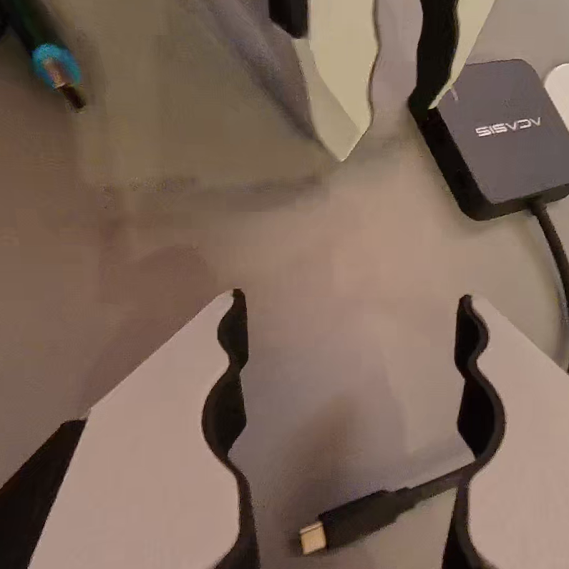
How far is the point at x=348, y=550 from me, looking through this camera? Answer in m. Reply in plain English.
Approximately 0.156m.
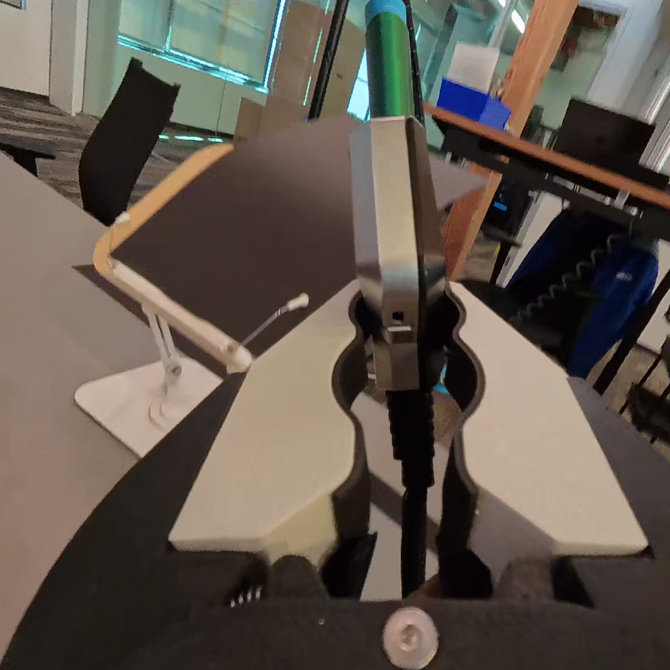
How far is the black ribbed lead at x=411, y=437 from me, looking through this camera? Answer in m. Reply in plain English.
Approximately 0.125m.
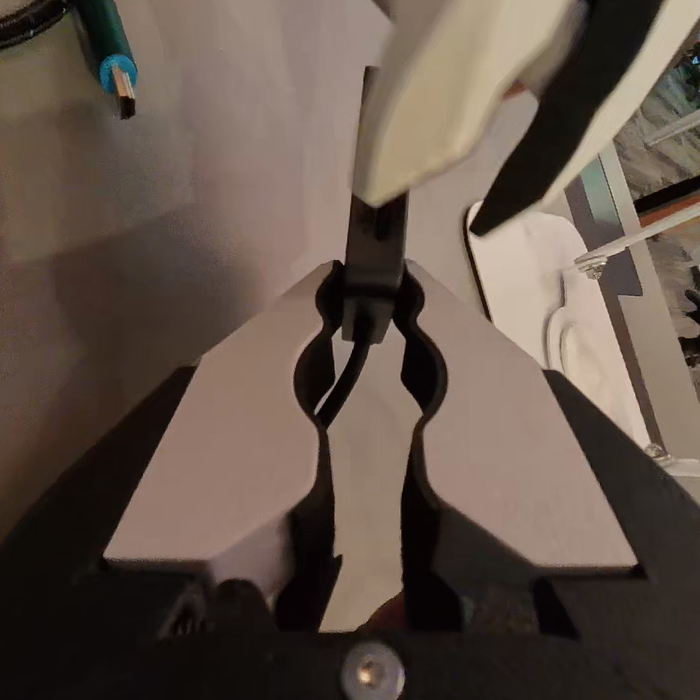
How far is the point at x=474, y=121 from me, looking through this camera? Answer in m. Reply in plain English.
Approximately 0.092m.
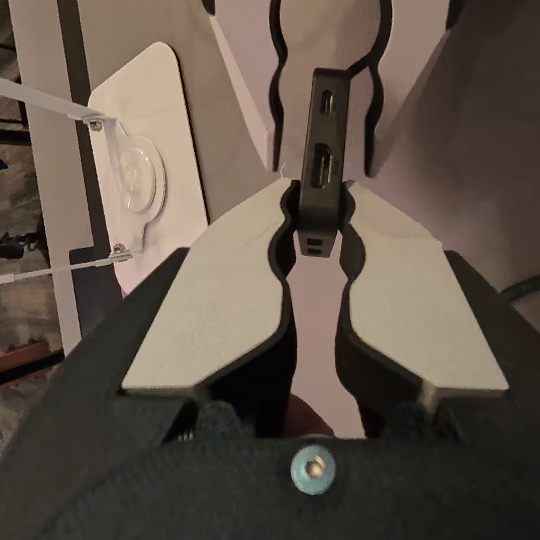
How far is the switch at x=324, y=137 from me, looking through this camera? Answer in m. Reply in plain English.
Approximately 0.112m.
